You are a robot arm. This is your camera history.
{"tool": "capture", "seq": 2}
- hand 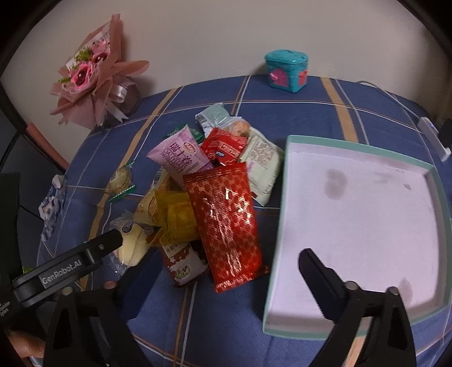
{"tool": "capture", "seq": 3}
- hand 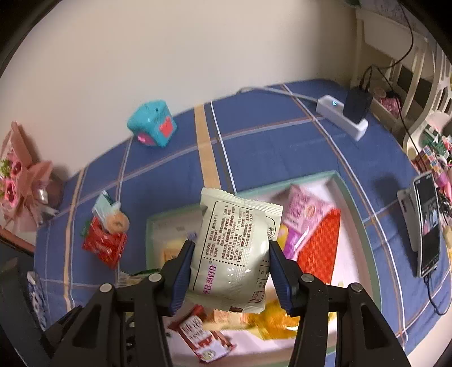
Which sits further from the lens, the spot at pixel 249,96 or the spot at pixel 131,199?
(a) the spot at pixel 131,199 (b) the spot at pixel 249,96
(b) the spot at pixel 249,96
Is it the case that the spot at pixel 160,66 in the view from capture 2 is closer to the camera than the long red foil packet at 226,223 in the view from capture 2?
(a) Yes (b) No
(b) No
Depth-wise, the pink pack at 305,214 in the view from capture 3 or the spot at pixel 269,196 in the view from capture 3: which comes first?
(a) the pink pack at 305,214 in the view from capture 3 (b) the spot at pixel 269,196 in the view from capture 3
(a) the pink pack at 305,214 in the view from capture 3
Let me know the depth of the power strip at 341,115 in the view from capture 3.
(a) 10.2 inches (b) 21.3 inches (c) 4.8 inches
(a) 10.2 inches
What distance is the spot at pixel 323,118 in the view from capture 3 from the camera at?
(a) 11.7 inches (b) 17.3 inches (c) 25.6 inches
(a) 11.7 inches
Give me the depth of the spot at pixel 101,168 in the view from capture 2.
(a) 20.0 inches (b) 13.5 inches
(b) 13.5 inches
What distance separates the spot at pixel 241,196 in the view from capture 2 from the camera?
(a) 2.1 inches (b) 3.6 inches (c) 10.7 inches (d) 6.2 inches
(d) 6.2 inches
